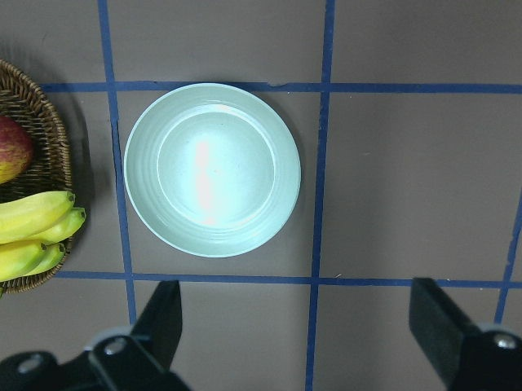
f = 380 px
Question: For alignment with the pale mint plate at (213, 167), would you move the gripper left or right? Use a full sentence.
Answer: With respect to the fingers, the pale mint plate at (213, 167) is located on the left.

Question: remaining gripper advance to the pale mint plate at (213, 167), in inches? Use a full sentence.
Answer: Counting only the direction the gripper points, the pale mint plate at (213, 167) is ahead of the jaw tips by 11 inches.

